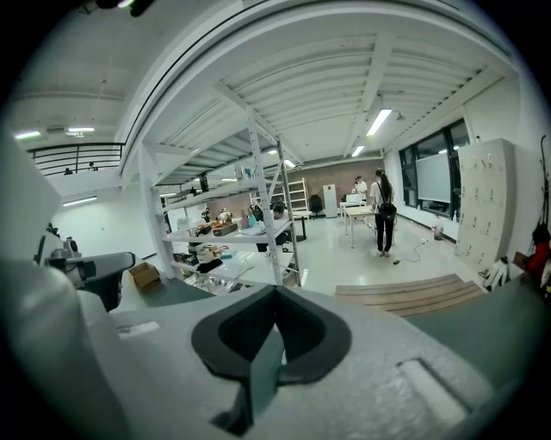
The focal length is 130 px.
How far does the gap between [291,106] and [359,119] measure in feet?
5.282

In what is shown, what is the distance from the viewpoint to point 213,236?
117.6 cm

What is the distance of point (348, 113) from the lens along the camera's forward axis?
204.5 cm

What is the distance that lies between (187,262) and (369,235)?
3.937 m

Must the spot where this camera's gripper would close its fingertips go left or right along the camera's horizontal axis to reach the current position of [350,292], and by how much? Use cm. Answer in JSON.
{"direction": "right", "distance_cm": 86.6}

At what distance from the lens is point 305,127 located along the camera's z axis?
266.1cm

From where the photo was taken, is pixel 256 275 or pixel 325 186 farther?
pixel 325 186

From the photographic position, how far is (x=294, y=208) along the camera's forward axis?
583.2cm

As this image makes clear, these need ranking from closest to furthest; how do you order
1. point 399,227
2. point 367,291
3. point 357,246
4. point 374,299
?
point 374,299, point 367,291, point 357,246, point 399,227

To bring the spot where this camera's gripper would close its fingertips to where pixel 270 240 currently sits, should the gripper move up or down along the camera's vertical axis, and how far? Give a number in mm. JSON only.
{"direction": "down", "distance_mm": 85}

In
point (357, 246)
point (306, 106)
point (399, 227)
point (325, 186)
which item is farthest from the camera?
point (325, 186)

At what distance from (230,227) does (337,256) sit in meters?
2.086

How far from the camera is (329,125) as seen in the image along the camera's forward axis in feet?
8.462

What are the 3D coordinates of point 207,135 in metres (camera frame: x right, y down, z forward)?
(-1.468, -1.802, 2.262)

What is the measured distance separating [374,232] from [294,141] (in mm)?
3394

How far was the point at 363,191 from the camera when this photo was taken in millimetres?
4098

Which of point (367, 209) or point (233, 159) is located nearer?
point (233, 159)

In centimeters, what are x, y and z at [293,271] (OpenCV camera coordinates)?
(18.3, 61.3, 149.7)

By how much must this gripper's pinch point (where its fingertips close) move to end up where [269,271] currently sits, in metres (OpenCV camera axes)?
(-0.078, 0.445, 1.111)

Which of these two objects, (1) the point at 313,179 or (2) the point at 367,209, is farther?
(1) the point at 313,179

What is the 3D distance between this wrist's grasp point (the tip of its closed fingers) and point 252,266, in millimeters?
1349

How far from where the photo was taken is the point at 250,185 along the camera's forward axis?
0.888 m

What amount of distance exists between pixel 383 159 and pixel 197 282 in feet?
22.797

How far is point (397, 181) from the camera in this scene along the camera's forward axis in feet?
11.595

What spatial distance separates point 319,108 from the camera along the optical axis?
1.965 m

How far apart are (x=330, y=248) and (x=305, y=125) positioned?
9.381 feet

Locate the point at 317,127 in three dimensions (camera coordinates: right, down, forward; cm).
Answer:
(95.0, -225.6, 268.7)
